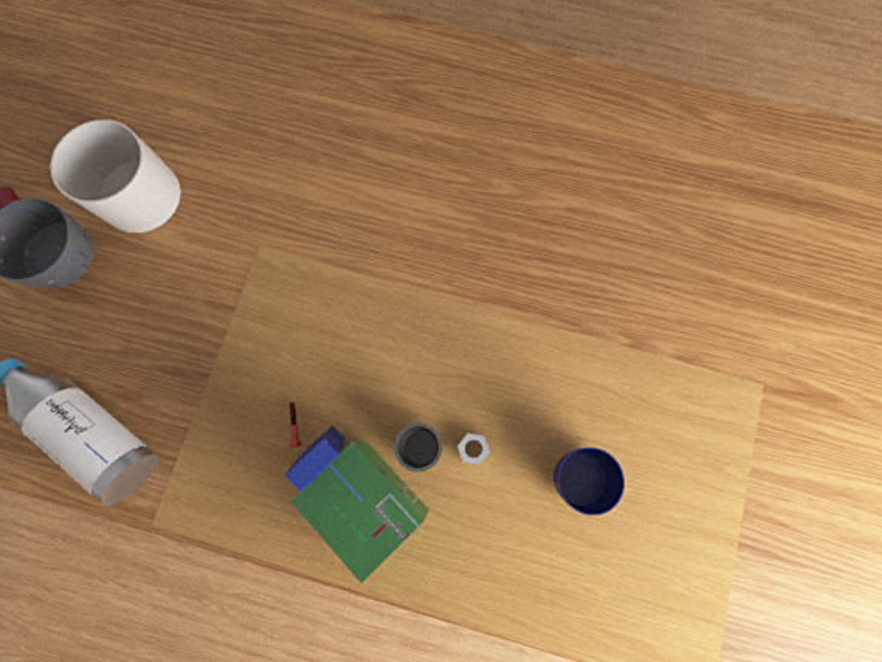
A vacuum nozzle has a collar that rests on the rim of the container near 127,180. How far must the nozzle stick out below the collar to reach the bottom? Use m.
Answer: Approx. 0.083 m.
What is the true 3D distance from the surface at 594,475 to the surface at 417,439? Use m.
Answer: Approx. 0.206 m.
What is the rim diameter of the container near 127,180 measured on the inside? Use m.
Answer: Approx. 0.099 m.
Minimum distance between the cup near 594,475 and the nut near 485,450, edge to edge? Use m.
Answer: Approx. 0.075 m.
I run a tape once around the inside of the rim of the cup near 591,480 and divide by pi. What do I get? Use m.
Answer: Approx. 0.067 m.
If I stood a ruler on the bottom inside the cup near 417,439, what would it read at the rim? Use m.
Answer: Approx. 0.043 m.
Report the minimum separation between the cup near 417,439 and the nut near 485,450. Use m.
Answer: Approx. 0.018 m.
